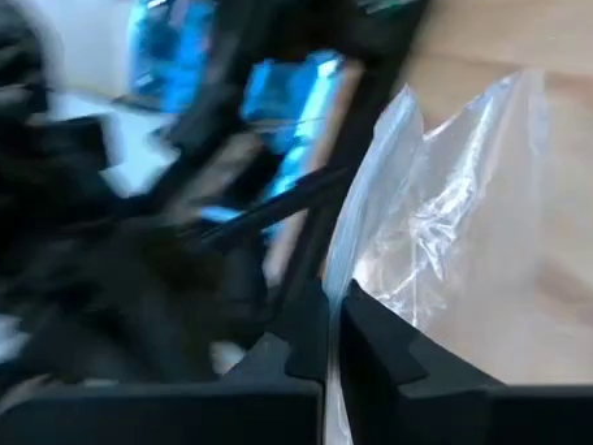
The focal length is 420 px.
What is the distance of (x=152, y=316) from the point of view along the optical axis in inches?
5.82

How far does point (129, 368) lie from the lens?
14.3 centimetres

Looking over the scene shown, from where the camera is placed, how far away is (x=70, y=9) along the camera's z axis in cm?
257.1

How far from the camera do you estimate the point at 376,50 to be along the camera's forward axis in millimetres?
394

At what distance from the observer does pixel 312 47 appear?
1.287ft

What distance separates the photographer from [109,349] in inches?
5.80

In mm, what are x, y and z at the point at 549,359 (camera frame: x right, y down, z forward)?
(121, 66, 201)

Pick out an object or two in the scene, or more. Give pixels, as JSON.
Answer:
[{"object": "crumpled clear bag", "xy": [455, 211]}]

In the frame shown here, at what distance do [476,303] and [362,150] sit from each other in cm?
21.9

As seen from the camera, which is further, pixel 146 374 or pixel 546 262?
pixel 546 262

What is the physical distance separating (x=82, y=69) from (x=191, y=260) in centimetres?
294.6

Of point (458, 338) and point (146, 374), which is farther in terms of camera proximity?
point (458, 338)

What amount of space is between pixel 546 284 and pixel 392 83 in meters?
0.256

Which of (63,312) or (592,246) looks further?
(592,246)

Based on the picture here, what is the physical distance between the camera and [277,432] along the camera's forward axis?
36mm

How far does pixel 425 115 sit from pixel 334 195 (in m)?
0.132

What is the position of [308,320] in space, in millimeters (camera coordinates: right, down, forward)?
(2, 19, 80)

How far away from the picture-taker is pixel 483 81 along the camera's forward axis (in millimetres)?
294
